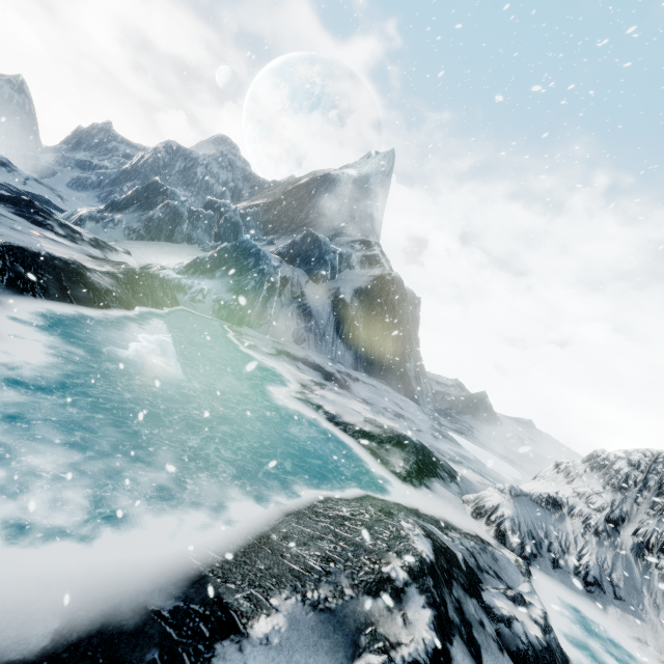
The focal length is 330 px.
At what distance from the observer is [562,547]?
8984mm

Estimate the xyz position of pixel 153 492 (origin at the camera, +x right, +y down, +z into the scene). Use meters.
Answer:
(-2.61, 2.34, 4.84)

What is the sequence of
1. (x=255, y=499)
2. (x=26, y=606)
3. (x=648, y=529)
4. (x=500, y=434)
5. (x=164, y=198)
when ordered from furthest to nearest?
(x=500, y=434), (x=164, y=198), (x=648, y=529), (x=255, y=499), (x=26, y=606)

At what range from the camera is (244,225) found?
41062mm

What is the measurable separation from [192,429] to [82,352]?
3360 millimetres

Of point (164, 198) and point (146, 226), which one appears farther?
point (164, 198)

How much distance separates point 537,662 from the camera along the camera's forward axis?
4.61 metres

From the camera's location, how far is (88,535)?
3703mm

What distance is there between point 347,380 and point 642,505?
13.8 m

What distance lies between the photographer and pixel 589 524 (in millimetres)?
9641

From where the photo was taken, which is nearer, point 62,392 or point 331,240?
point 62,392

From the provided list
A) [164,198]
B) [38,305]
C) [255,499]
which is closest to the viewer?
[255,499]

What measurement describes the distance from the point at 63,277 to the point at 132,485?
9081 mm

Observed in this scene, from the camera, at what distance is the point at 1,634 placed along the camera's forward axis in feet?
8.11

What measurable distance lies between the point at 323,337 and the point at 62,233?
56.9 feet

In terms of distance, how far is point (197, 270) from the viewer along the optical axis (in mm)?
23031

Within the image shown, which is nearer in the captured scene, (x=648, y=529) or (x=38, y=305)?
(x=38, y=305)

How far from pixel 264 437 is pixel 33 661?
20.1 feet

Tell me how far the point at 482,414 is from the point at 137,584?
38.7 metres

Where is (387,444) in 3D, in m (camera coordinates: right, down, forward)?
(1.86, 3.77, 11.12)

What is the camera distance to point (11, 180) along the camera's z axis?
39562 millimetres

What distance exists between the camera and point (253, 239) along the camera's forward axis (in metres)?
41.1

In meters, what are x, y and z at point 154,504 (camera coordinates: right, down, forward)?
(-2.48, 2.41, 4.63)
